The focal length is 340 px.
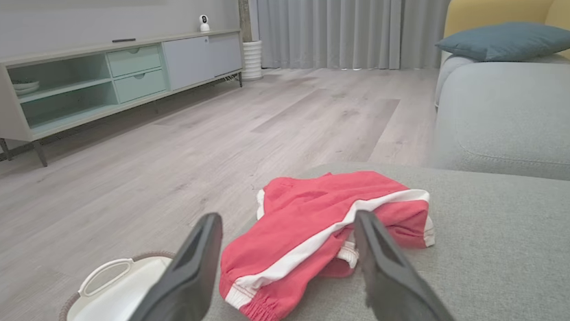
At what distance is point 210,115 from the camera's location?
7.714 ft

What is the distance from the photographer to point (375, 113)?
2.172m

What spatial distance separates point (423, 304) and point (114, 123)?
101.18 inches

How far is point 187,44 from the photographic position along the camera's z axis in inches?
99.31

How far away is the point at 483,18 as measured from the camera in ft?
8.144

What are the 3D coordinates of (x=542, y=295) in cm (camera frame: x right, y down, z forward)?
(21.1, 11.0, 25.8)

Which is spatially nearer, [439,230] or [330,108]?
[439,230]

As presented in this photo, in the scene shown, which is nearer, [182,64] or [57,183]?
[57,183]

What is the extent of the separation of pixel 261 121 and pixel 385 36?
85.38 inches

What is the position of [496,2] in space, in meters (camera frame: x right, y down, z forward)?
(1.501, -1.123, 2.435)

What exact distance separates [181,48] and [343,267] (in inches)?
97.64

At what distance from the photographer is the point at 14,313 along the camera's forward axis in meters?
0.779

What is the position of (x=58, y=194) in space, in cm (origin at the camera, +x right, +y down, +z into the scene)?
(-94.5, 14.1, 137.6)

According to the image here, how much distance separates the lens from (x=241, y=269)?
28.2cm

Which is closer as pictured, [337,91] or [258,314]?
[258,314]

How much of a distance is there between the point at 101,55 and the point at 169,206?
1.206 metres

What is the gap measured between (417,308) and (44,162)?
2.022 m

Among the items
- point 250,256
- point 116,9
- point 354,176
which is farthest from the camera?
point 116,9

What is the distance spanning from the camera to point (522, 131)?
0.674 m

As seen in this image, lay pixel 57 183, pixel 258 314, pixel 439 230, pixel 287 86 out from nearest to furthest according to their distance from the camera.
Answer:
pixel 258 314 < pixel 439 230 < pixel 57 183 < pixel 287 86

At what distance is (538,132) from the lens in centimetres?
66.4

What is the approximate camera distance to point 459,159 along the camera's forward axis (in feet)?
2.232

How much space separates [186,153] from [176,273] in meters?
1.691
